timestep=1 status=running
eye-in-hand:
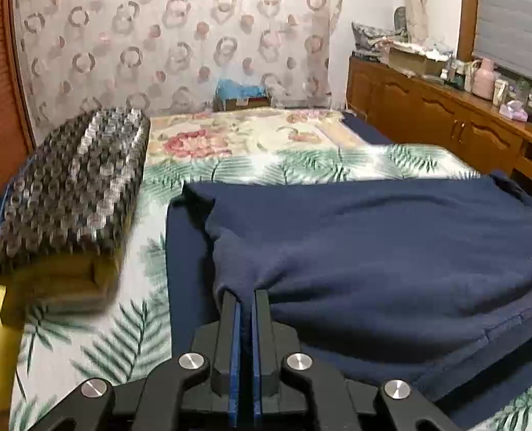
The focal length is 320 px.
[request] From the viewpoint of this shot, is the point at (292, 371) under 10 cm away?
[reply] yep
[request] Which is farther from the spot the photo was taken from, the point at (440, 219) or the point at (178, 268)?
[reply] the point at (440, 219)
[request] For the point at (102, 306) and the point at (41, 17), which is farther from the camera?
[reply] the point at (41, 17)
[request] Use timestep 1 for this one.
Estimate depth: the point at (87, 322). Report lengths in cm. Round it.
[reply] 21 cm
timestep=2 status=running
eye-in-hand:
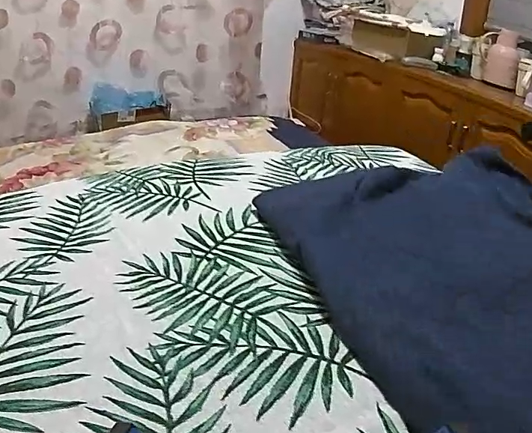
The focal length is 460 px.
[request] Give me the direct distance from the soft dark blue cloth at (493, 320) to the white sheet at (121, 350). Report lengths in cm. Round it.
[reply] 22 cm
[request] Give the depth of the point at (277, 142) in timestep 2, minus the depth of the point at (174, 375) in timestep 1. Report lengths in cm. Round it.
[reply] 132 cm
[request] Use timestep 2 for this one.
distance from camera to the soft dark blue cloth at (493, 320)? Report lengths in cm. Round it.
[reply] 26 cm
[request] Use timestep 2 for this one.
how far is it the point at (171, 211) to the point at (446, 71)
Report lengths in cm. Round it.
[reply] 168 cm
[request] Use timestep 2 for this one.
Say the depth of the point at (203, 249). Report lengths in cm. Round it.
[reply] 31 cm
